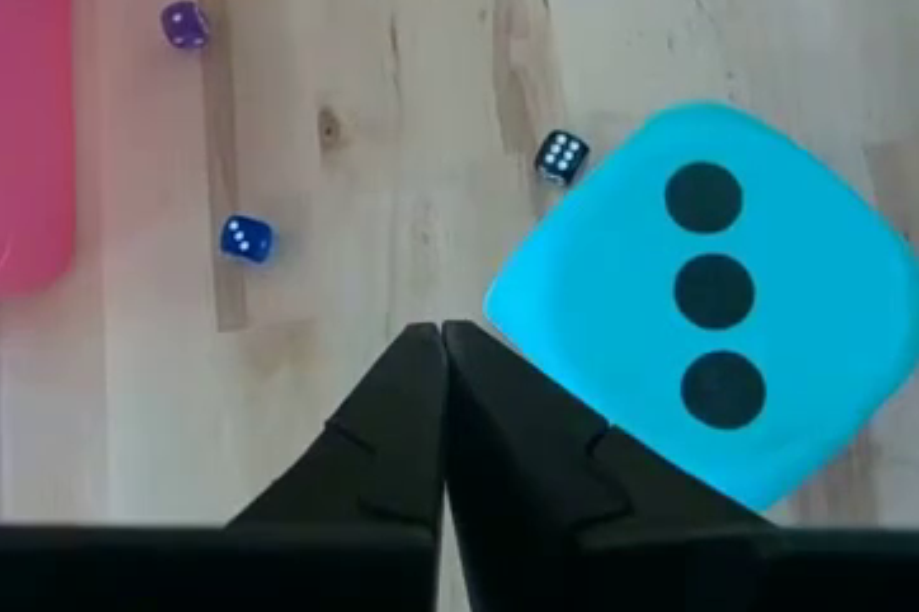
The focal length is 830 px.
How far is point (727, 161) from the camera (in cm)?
18.7
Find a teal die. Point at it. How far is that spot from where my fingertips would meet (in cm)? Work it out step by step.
Where the fingertips would meet: pixel (444, 352), depth ≈ 11.0 cm
Teal die: pixel (714, 295), depth ≈ 18.1 cm
Ahead = object depth - fingertip depth = 18.1 - 11.0 = 7.1 cm
Right of the fingertips ≈ 6.6 cm
Down from the fingertips ≈ 0.0 cm
Total distance = √(ahead² + right² + down²) = √(7.1² + 6.6² + 0.0²) = 9.7 cm
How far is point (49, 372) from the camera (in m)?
0.303
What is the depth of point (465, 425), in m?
0.086
